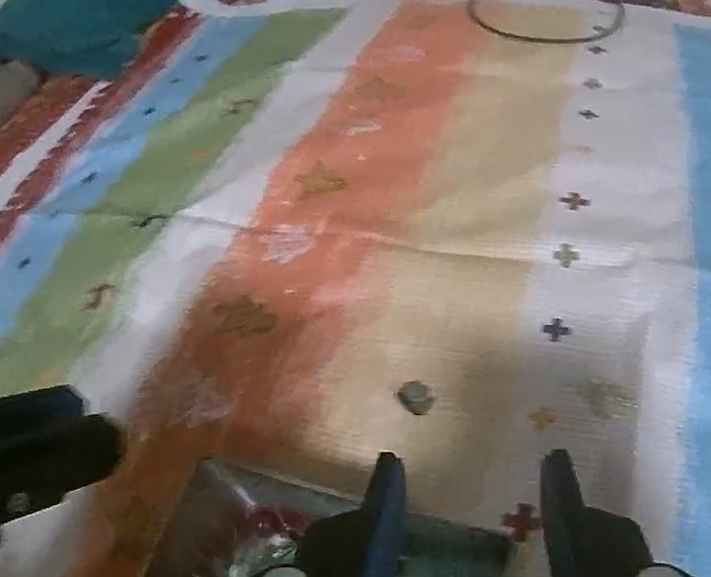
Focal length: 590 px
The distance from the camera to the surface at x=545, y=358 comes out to 31.0 centimetres.
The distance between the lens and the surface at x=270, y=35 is 67.1 centimetres.
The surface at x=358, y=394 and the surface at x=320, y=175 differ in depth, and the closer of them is the surface at x=358, y=394.
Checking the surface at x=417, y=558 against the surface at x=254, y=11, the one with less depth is the surface at x=417, y=558.
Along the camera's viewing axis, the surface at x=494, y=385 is 30.7 centimetres out.
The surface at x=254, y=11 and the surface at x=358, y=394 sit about 62.3 centimetres from each other.
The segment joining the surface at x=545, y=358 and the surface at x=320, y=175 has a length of 23.3 centimetres.
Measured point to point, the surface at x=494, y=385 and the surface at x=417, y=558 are 10.6 centimetres apart.
